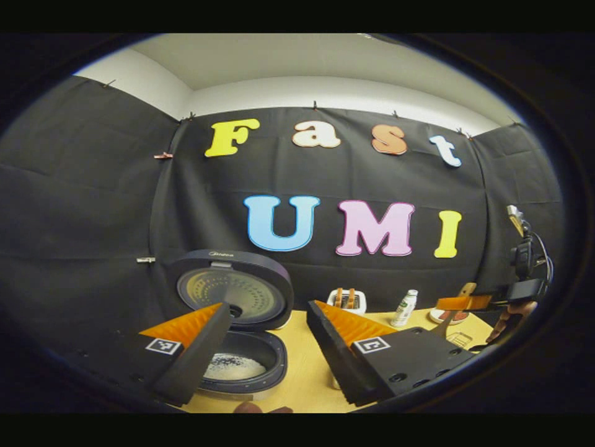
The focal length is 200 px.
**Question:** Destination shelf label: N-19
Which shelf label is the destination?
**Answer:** The destination shelf label is N-19.

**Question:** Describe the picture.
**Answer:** A fisheye view shows a gripper's two jaws in front of an open rice cooker on a table, with colourful letters spelling "Fast UMI" on a black backdrop behind.

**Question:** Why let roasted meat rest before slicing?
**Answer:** Resting helps the meat keep more of its juices when it is cut.

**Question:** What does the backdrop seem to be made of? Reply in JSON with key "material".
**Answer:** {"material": "fabric"}

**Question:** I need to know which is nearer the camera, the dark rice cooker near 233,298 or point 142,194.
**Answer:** The dark rice cooker near 233,298.

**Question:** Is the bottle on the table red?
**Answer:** No, it's mostly white.

